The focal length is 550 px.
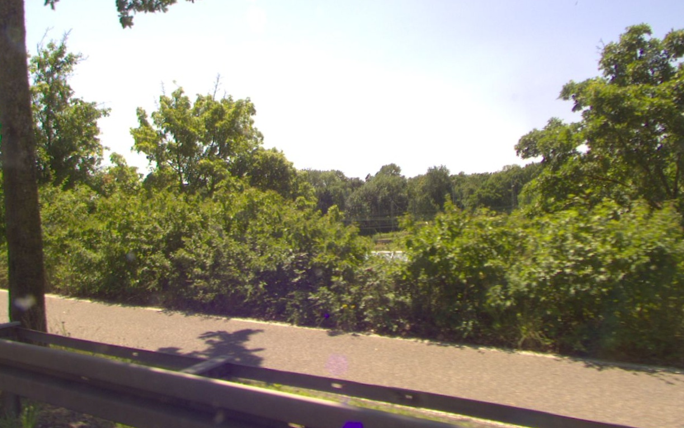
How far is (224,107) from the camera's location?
12297 millimetres

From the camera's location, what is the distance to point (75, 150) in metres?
14.1

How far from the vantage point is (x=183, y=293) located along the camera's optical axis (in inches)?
311

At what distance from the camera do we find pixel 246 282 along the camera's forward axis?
24.0 ft

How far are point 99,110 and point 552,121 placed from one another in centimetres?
1202

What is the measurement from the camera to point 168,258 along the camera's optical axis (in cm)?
871

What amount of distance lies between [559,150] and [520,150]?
49.4 inches

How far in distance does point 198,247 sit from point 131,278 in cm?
124

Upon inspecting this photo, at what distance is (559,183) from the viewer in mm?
10857

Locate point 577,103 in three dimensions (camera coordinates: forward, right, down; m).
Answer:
(11.38, 4.66, -2.12)

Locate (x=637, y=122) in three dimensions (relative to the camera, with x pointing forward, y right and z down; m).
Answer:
(9.43, 4.82, -1.45)

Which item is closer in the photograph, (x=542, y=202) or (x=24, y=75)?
(x=24, y=75)

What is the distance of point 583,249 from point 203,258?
4.71 m

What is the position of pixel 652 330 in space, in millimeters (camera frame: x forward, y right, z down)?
(5106, 2751, 999)

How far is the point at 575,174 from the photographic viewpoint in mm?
10251

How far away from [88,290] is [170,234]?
2.07m

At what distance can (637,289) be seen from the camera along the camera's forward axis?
5190mm

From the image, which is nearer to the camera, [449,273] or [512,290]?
[512,290]

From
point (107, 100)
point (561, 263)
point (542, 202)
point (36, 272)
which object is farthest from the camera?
point (107, 100)

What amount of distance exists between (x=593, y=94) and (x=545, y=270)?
5.74m

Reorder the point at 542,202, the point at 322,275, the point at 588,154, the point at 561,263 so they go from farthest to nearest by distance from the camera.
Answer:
the point at 542,202
the point at 588,154
the point at 322,275
the point at 561,263

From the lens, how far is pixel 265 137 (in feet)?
40.1
